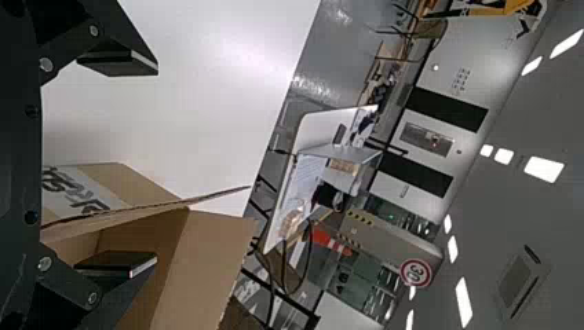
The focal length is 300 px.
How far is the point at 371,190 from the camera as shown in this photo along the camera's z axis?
995.4 centimetres

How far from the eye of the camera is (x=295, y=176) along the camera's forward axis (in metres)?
1.106

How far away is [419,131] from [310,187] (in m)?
8.841

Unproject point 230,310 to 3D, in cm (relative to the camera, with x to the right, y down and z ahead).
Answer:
(-35.6, 84.8, 171.5)

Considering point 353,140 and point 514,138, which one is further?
point 514,138

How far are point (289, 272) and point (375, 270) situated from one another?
28.152 ft

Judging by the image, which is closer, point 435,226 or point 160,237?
point 160,237

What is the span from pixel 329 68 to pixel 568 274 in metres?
2.938

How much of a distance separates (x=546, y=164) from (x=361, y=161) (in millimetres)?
4547

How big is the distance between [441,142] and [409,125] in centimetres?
105.1

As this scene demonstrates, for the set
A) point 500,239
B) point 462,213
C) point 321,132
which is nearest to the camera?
point 321,132

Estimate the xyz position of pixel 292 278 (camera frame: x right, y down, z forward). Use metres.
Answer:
(0.002, 0.829, 2.147)

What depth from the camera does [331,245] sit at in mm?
4760

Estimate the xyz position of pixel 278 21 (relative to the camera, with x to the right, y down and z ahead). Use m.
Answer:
(-0.020, -0.216, 0.448)

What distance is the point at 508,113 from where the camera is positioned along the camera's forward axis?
23.993 ft

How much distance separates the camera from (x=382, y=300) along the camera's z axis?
9709 mm

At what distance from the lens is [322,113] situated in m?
1.128

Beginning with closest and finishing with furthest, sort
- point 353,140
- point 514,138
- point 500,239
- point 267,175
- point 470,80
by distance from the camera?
point 353,140 → point 267,175 → point 500,239 → point 514,138 → point 470,80

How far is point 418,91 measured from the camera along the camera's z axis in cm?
909.7

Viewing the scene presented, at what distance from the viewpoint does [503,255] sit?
412.4 cm

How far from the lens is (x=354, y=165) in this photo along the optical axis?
4.849 feet

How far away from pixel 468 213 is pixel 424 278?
313.8 centimetres

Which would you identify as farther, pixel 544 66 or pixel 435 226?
pixel 435 226
